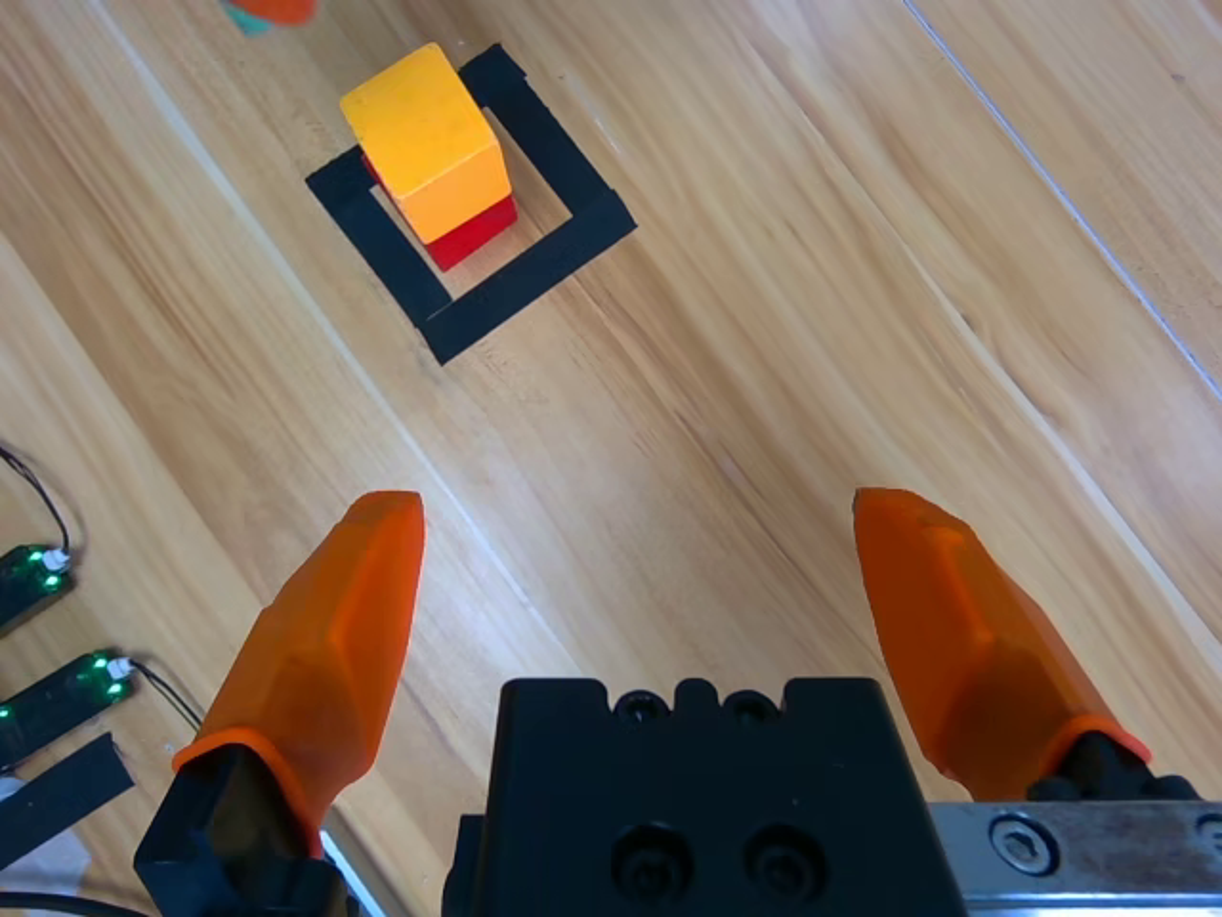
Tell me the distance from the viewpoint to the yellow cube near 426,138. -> It's about 23.8cm away.
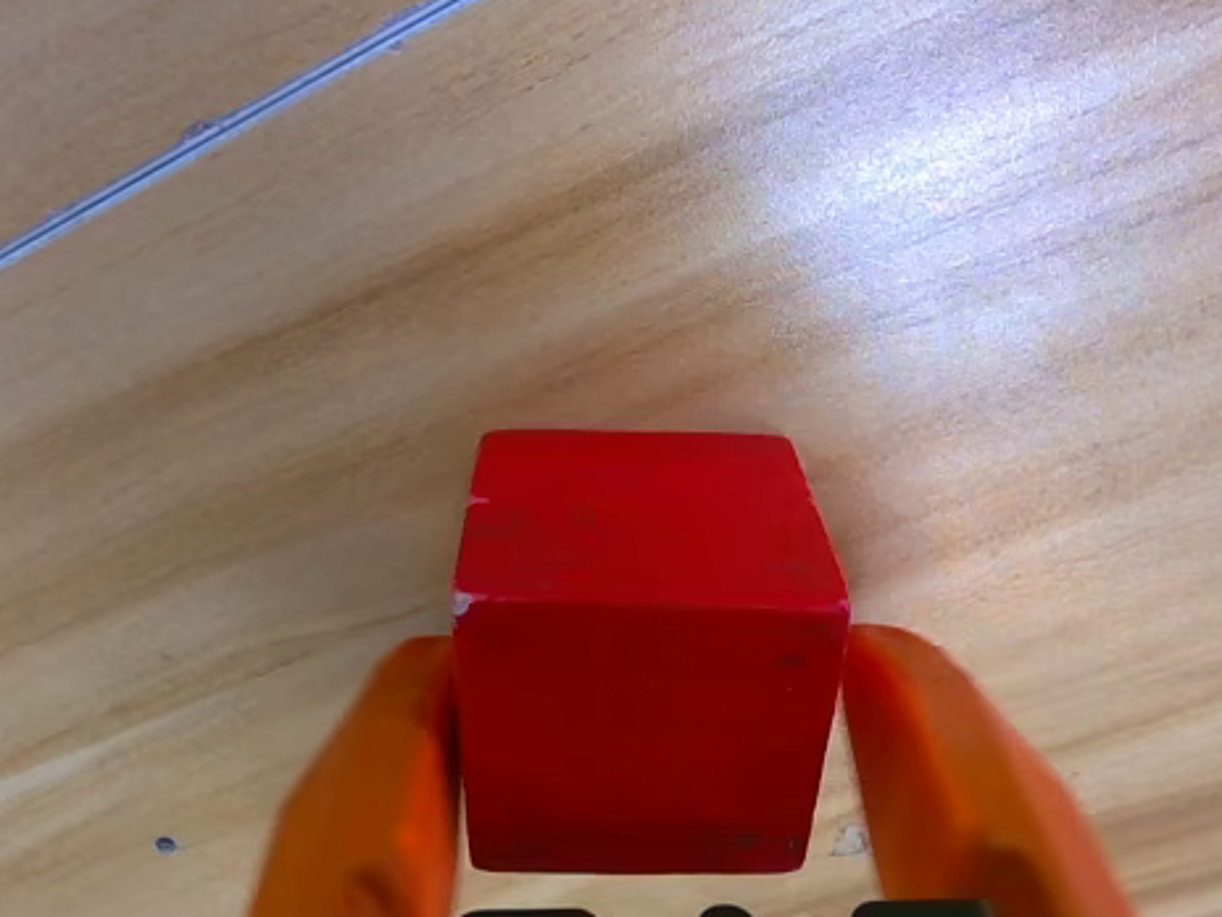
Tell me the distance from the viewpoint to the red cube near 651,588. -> It's about 10.2cm away.
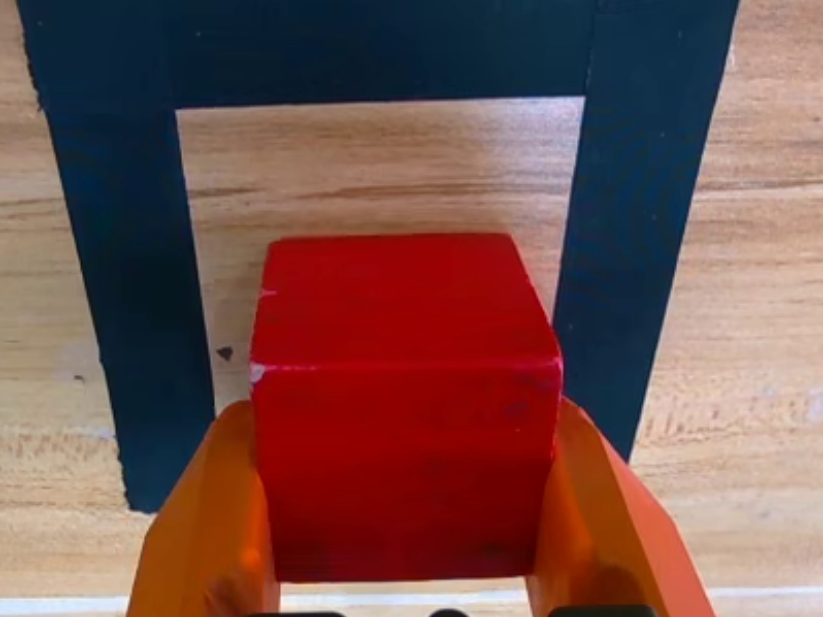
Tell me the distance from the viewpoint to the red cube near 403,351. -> It's about 10.4cm away.
